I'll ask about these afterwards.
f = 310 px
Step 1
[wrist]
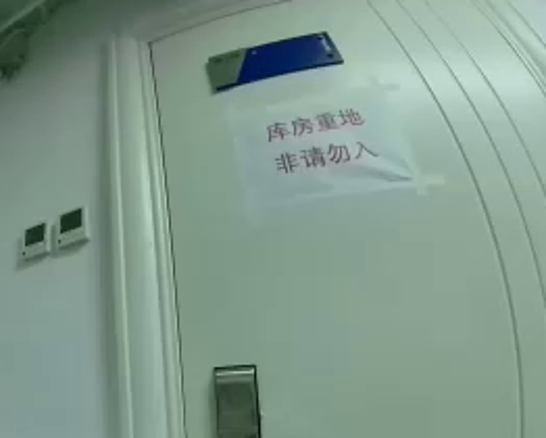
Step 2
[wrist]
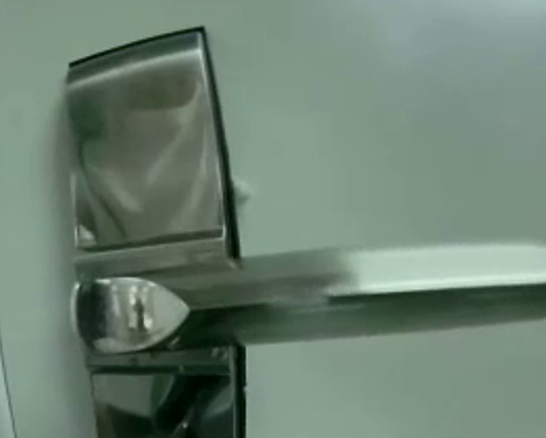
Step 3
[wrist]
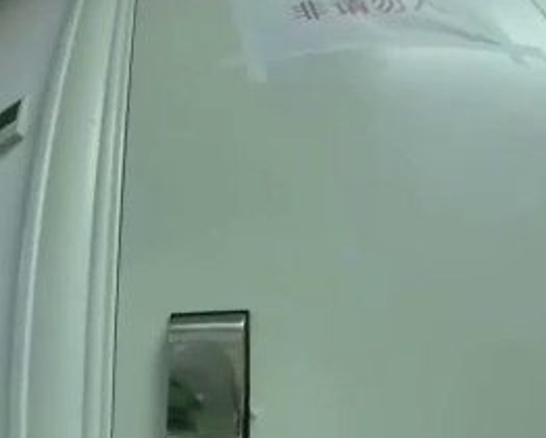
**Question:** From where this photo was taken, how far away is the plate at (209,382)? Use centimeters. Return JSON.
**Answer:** {"estimate_cm": 22.2}

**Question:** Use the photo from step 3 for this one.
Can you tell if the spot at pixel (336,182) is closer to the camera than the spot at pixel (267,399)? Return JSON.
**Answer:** {"estimate": false}

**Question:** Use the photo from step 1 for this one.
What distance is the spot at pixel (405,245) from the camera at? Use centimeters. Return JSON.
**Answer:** {"estimate_cm": 55.7}

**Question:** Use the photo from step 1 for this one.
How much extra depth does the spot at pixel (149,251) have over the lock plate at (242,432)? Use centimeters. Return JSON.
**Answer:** {"estimate_cm": 13.8}

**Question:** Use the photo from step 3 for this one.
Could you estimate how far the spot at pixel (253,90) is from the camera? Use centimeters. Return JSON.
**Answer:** {"estimate_cm": 35.5}

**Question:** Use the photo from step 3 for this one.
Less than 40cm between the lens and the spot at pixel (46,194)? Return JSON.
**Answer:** {"estimate": true}

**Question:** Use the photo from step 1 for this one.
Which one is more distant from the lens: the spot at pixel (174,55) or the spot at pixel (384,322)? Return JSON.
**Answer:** {"estimate": "spot at pixel (174,55)"}

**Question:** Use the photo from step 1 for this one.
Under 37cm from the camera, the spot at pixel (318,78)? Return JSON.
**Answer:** {"estimate": false}

